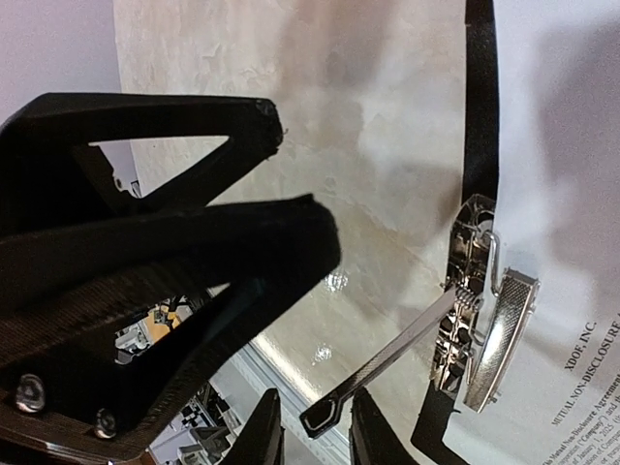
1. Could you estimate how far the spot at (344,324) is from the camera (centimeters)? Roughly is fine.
18 centimeters
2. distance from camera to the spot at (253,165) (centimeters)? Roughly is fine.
10 centimeters
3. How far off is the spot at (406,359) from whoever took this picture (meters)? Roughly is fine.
0.15 meters
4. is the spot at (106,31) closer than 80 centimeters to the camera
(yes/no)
yes
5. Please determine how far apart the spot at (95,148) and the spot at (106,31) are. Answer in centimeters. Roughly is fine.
44 centimeters
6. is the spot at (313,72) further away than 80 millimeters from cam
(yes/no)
yes
